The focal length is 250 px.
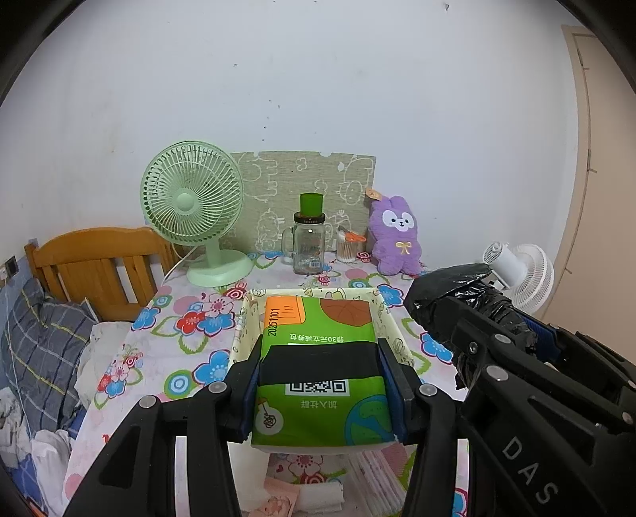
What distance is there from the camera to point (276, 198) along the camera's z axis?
2.074ft

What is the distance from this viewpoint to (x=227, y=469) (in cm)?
4.7

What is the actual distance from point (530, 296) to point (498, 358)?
0.774 metres

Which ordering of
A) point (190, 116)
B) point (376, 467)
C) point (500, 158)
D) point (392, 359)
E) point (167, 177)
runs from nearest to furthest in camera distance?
point (392, 359) → point (376, 467) → point (167, 177) → point (190, 116) → point (500, 158)

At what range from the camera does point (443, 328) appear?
4.45 inches

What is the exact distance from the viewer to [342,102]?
51.4 centimetres

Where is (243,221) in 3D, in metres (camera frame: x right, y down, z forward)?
(-0.216, -0.158, 0.650)

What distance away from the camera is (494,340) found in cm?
6.9

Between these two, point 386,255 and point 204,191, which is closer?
point 204,191

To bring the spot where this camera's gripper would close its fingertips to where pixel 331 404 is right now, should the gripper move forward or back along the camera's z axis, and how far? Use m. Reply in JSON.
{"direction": "back", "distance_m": 0.051}

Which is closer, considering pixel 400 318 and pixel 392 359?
pixel 392 359

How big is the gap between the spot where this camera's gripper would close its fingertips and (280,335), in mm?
36

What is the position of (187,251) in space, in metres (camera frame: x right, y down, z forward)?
(-0.410, -0.083, 0.671)

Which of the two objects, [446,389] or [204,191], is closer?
[446,389]

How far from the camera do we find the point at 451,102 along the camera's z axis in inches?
20.29

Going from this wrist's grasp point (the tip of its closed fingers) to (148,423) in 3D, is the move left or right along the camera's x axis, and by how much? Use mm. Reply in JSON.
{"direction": "left", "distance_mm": 53}

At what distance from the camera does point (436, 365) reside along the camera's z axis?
349 mm

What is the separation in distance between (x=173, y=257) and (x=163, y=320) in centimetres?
28.7

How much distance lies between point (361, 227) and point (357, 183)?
0.130m

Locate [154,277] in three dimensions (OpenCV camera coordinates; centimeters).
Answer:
(-55.9, -0.2, 68.4)

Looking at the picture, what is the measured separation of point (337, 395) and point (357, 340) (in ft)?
0.090

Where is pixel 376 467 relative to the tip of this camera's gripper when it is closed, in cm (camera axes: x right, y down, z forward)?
(6.4, 18.1, 8.2)

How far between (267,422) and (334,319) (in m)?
0.054

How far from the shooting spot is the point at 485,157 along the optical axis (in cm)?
61.0

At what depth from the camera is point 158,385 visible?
0.282 metres

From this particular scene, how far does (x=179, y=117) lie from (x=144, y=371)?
61.2 cm

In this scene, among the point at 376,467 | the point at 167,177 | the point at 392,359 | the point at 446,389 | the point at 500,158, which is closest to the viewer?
the point at 392,359
